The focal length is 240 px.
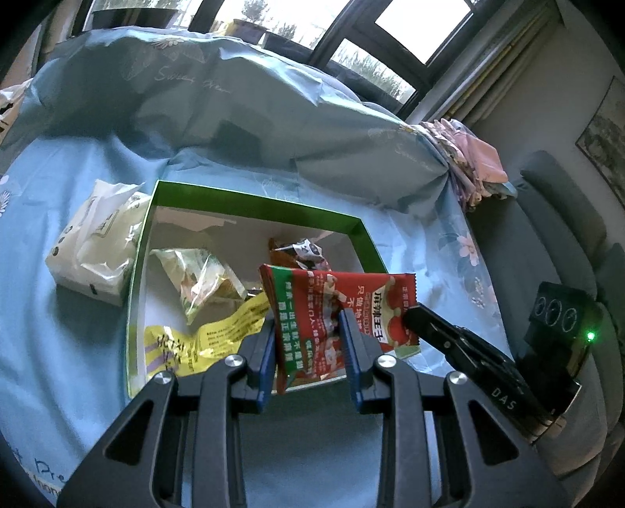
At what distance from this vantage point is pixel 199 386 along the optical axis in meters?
0.068

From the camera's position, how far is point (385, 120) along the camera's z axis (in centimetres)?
50.0

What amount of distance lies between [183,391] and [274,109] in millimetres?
469

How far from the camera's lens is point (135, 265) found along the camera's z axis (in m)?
0.140

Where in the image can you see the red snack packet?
(336,309)

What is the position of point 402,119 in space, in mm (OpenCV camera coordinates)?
(561, -867, 1270)

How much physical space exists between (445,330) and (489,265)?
0.780m

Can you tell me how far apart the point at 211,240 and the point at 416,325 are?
0.237m

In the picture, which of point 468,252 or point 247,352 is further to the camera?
point 468,252

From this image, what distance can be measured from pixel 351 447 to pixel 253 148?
0.492m

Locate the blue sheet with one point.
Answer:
(70,313)

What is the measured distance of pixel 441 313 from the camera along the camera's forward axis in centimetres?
43.4

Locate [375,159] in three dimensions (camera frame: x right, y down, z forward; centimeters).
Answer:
(15.1, -23.9, 54.4)

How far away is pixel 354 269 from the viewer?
1.101 feet

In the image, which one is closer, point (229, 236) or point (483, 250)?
point (229, 236)

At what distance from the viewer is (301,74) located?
16.30 inches

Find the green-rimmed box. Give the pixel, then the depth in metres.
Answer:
(250, 203), 0.259 metres

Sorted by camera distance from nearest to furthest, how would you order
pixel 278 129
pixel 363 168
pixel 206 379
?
pixel 206 379 → pixel 278 129 → pixel 363 168

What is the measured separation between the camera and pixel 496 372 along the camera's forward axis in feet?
0.321

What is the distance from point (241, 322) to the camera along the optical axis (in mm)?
186
